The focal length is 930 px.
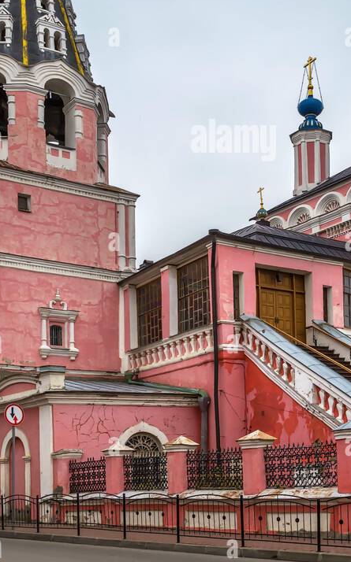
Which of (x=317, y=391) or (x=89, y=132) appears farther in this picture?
(x=89, y=132)

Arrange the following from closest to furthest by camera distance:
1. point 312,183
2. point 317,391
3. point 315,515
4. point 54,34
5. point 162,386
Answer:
point 315,515, point 317,391, point 162,386, point 54,34, point 312,183

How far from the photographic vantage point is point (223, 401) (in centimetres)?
2182

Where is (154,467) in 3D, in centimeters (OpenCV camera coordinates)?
(-38, 360, 1862)

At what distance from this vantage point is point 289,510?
14882 mm

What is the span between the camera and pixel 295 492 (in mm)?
15029

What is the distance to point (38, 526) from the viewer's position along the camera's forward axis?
17906 mm

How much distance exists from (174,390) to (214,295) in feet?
8.39

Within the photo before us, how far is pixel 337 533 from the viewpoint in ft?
46.1

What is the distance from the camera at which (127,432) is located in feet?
71.8

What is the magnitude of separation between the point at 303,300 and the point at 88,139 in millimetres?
8877

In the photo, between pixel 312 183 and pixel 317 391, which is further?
pixel 312 183

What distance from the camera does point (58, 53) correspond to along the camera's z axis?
93.6ft

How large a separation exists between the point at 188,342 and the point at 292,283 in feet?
10.2

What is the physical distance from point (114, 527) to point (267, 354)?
18.0 ft

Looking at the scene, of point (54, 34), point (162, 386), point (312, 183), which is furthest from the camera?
point (312, 183)

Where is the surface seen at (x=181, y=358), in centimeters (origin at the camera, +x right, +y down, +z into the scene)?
(15, 193, 2373)

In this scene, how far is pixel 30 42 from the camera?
2806 cm

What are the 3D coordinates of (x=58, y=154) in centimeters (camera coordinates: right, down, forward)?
(-349, -378, 2788)

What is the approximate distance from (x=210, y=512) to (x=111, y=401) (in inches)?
233

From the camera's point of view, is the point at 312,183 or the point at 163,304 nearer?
the point at 163,304

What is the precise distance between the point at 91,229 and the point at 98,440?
8.23 metres

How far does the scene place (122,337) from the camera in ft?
90.9
